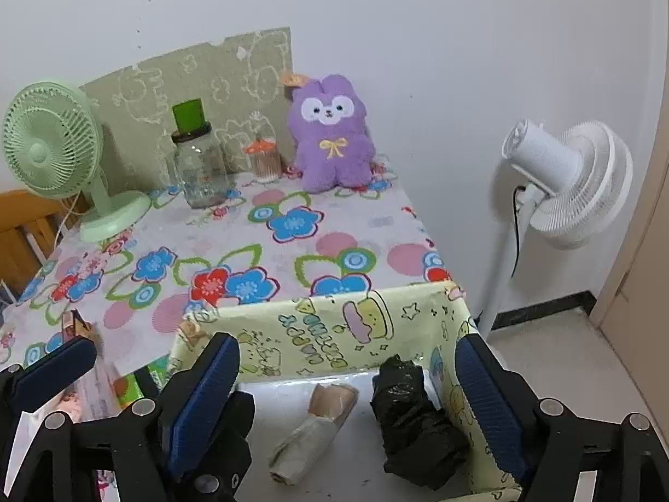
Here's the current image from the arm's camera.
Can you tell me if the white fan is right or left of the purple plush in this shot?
right

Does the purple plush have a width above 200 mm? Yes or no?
No.

